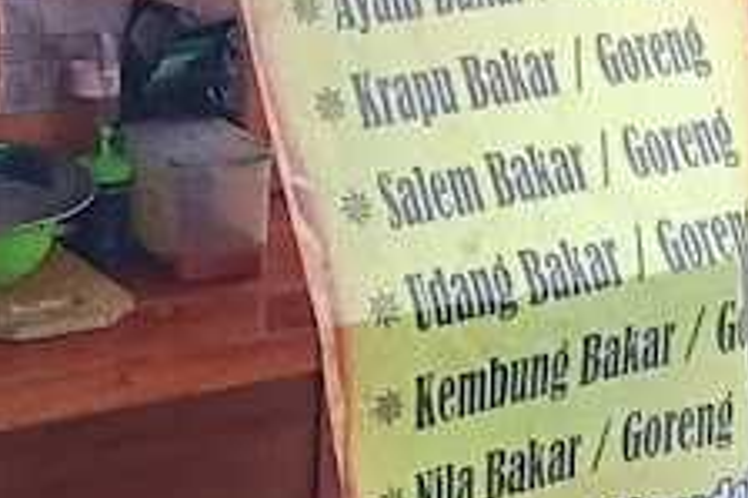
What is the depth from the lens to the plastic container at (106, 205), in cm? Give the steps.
Edge pixels: (122, 128), (99, 266)
Physical span parallel to the image plane: about 26.1 cm
Apparent span = sqrt((122 - 99)^2 + (266 - 128)^2) = 140 px
Focal length: about 2010 px
Depth = focal length * physical span / apparent span = 2010 * 26.1 / 140 = 374.7 cm
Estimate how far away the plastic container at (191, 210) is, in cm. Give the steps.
Edge pixels: (199, 120), (199, 280)
Physical span parallel to the image plane: about 28.7 cm
Apparent span = 280 - 120 = 160 px
Depth = focal length * physical span / apparent span = 2010 * 28.7 / 160 = 360.5 cm
